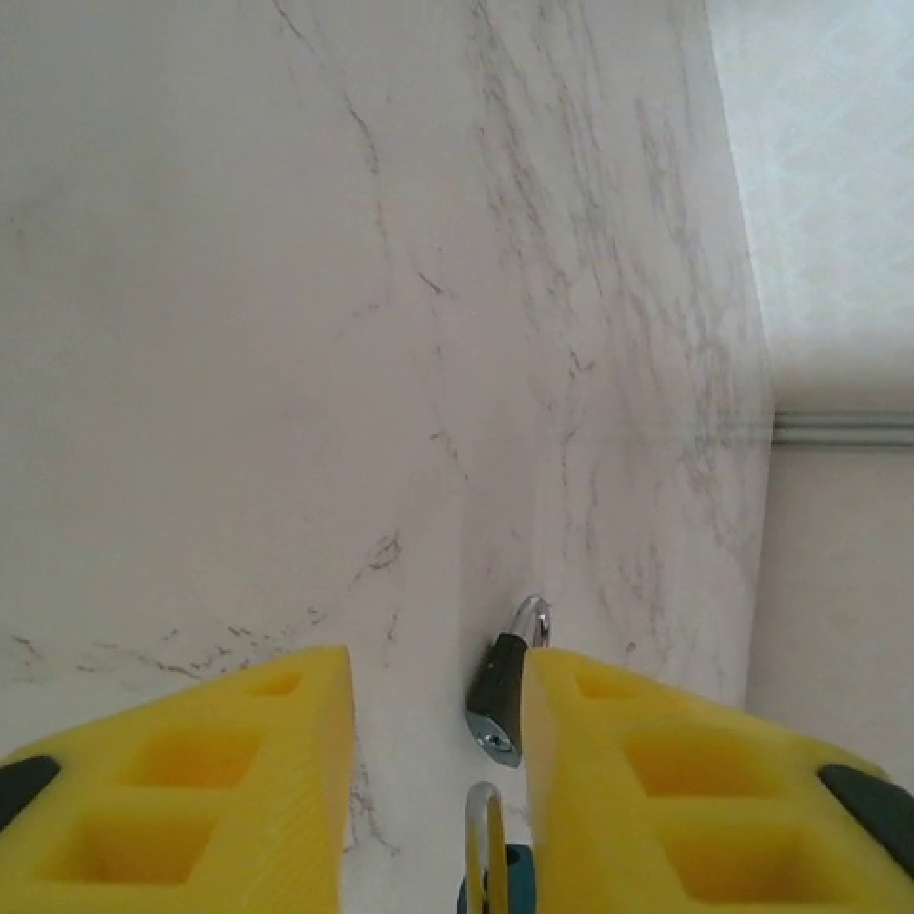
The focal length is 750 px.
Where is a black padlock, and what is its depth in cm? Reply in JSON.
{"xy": [492, 709], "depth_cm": 21.4}
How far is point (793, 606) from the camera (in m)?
0.777
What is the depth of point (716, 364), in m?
0.533
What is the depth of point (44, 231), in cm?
10.6
